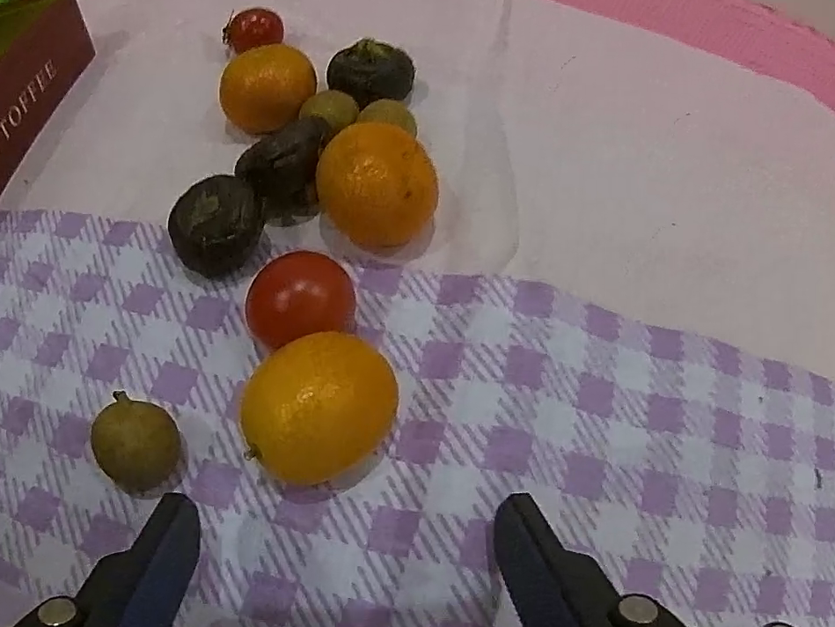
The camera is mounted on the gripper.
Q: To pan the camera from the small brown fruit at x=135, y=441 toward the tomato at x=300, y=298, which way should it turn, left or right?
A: right
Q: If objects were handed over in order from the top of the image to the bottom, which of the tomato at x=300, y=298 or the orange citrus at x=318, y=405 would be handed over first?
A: the tomato
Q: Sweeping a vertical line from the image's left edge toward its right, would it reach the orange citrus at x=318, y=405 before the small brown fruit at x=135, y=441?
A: no
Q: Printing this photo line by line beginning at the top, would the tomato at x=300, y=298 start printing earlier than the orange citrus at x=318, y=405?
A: yes
